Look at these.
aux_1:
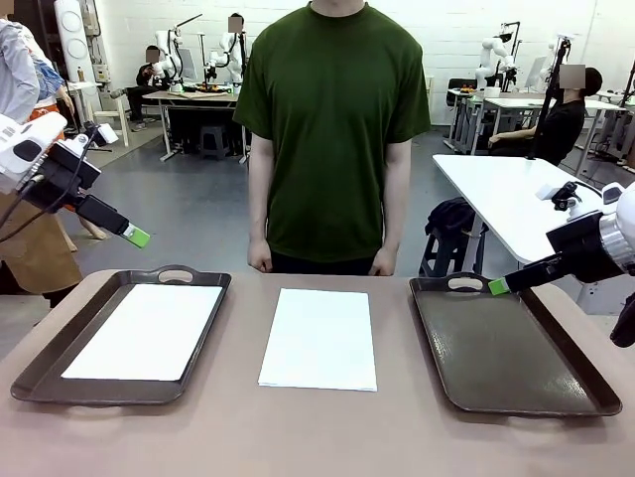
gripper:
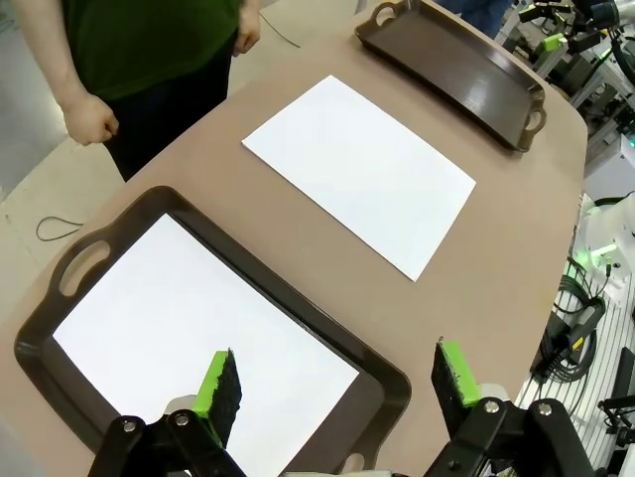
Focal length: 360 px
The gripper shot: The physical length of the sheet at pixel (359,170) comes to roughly 298 mm.
